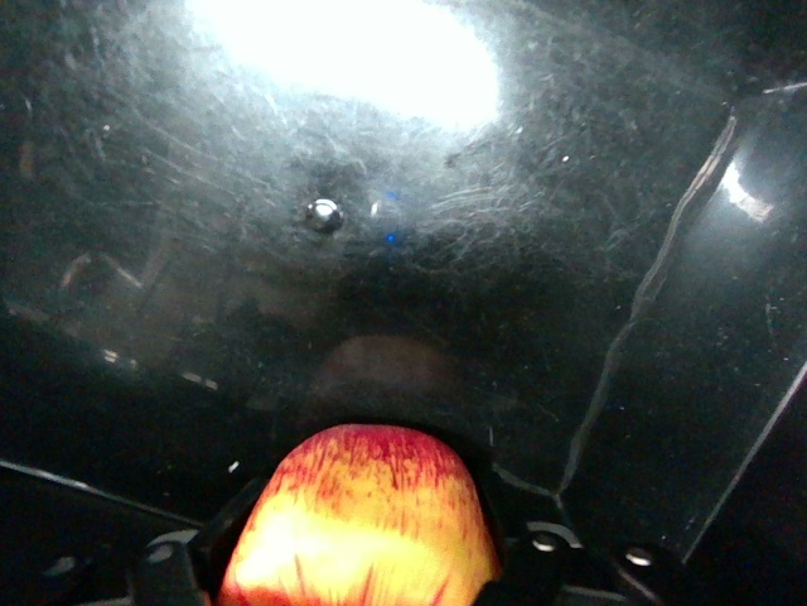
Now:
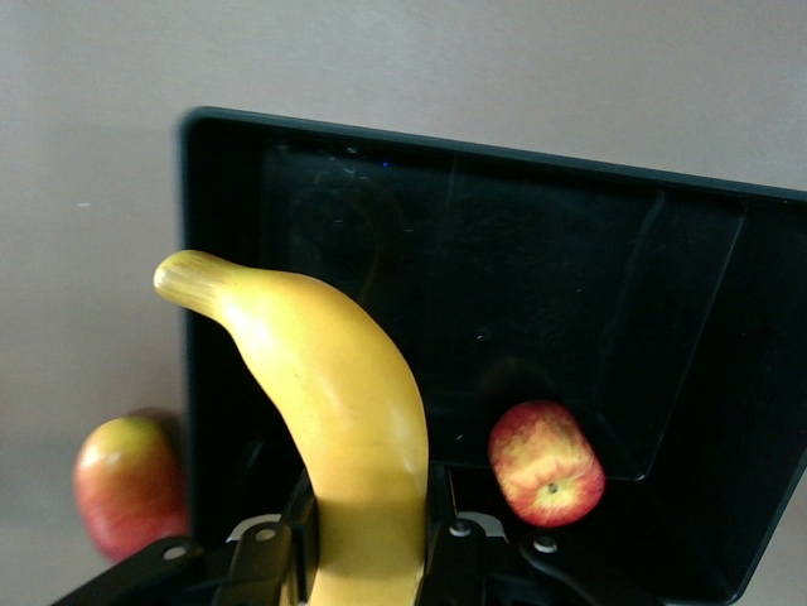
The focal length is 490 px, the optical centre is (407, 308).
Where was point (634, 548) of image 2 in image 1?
out of view
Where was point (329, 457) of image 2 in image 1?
moved
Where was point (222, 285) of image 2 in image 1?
out of view
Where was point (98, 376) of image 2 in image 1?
out of view
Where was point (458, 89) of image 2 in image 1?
out of view
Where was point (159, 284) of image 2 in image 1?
out of view
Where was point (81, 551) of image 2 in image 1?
out of view
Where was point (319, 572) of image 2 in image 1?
moved
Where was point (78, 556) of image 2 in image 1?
out of view
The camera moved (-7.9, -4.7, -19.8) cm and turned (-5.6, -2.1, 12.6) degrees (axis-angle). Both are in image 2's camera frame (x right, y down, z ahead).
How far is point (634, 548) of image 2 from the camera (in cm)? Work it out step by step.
In image 1: out of view, so can't triangulate
Depth ~ 31.6 cm
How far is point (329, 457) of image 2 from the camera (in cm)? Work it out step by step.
In image 1: it moved, so can't triangulate
Depth ~ 12.6 cm
